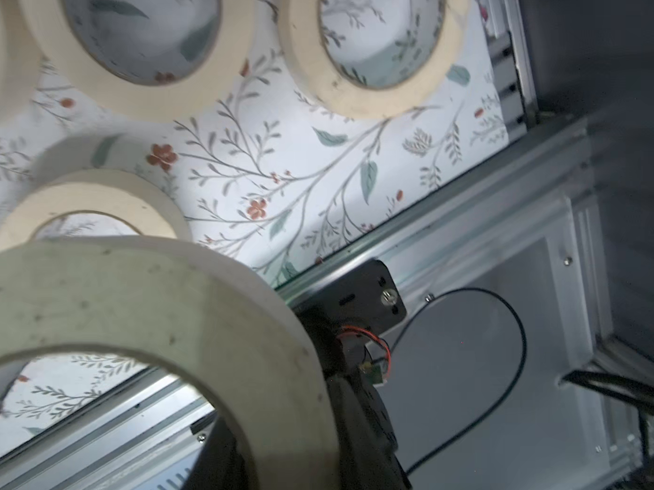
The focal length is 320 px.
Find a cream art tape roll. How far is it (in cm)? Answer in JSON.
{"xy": [140, 15], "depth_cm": 19.7}
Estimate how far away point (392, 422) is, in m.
0.36
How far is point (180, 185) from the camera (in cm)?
23.4
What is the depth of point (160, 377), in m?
0.28
